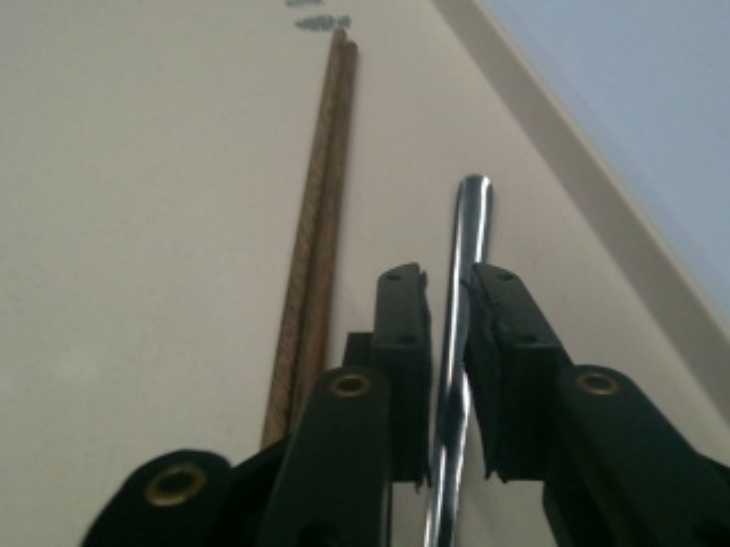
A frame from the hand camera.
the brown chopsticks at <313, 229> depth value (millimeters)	144
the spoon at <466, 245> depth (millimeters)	131
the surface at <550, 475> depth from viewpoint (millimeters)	69
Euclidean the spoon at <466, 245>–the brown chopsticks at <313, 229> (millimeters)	44
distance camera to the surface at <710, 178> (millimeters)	141
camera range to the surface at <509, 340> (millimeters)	74
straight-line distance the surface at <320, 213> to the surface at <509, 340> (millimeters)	85
